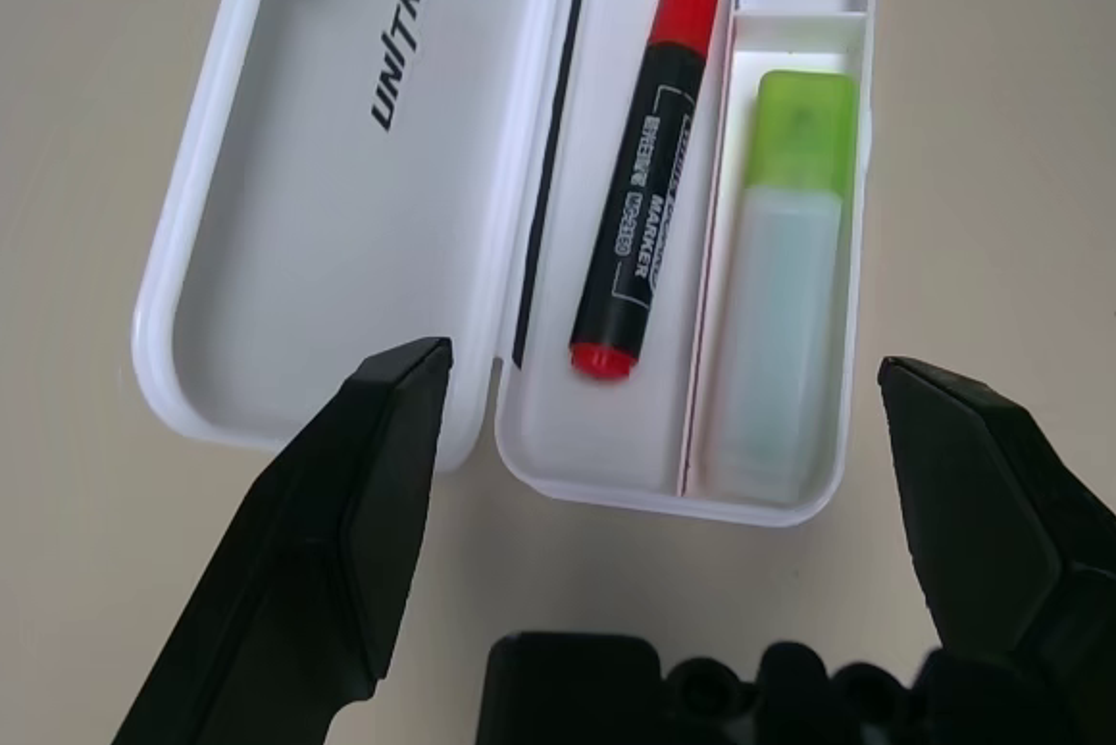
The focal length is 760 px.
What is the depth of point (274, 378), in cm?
14.5
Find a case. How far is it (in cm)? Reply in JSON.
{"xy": [403, 139], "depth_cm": 17.7}
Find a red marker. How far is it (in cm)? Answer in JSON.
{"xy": [610, 322], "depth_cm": 19.3}
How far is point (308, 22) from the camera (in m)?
0.152
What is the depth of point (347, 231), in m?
0.162
